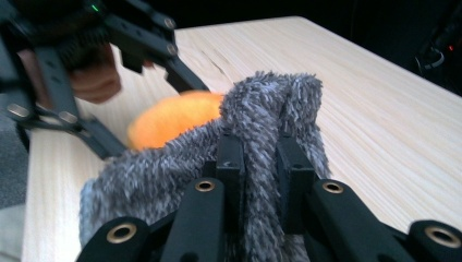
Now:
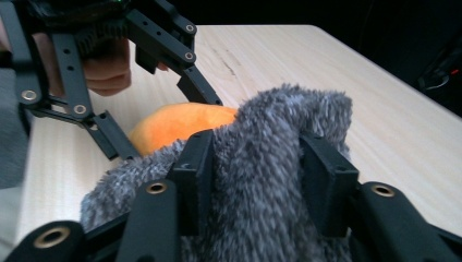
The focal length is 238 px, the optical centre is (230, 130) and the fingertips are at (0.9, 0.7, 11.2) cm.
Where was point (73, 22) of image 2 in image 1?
[52, 34]
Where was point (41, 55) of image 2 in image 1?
[29, 73]
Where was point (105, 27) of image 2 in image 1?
[87, 36]
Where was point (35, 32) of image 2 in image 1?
[19, 50]
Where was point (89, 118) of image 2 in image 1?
[78, 124]
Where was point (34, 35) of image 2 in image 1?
[19, 53]
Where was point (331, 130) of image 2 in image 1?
[305, 112]
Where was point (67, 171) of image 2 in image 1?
[66, 182]
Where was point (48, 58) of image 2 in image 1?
[35, 74]
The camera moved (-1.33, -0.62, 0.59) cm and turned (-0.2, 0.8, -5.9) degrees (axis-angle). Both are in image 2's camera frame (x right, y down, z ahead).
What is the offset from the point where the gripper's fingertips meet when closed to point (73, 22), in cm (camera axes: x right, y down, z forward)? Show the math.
In image 1: (52, 34)
Lens distortion: small
Corrected for the turn = (52, 34) rotated by (0.2, -0.8, 5.9) degrees = (58, 14)
Parallax in x = 58 − 73 = -15 px
Pixels from centre = 58 − 230 = -172 px
Depth = (focal length × move right − pixels from centre × move ahead) / parallax = (238 × (-1.33) − (-172) × 0.59) / (-15) = (-316.54 − (-101.48)) / (-15) = -215.06 / (-15) = 14.3 cm
Right of the camera = (x − centre x) × depth / focal length = (73 − 230) × 14.3 / 238 = -9.4 cm
Down from the camera = (y − centre y) × depth / focal length = (22 − 130) × 14.3 / 238 = -6.5 cm
From the fingertips = (right, down, depth) − fingertips = (-9.4, -6.5, 14.3) − (0.9, 0.7, 11.2) = (-10.3, -7.2, 3.1) cm
If I closed now, would that point be between the fingertips? no
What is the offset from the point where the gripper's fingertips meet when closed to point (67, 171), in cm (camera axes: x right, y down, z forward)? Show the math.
In image 1: (66, 182)
Lens distortion: small
Corrected for the turn = (66, 182) rotated by (0.2, -0.8, 5.9) degrees = (57, 164)
Parallax in x = 57 − 67 = -10 px
Pixels from centre = 57 − 230 = -173 px
Depth = (focal length × move right − pixels from centre × move ahead) / parallax = (238 × (-1.33) − (-173) × 0.59) / (-10) = (-316.54 − (-102.07)) / (-10) = -214.47 / (-10) = 21.4 cm
Right of the camera ≈ -14.9 cm
Down from the camera ≈ 3.8 cm
From the fingertips = (right, down, depth) − fingertips = (-14.9, 3.8, 21.4) − (0.9, 0.7, 11.2) = (-15.8, 3.1, 10.2) cm
If I closed now, would that point be between the fingertips? no
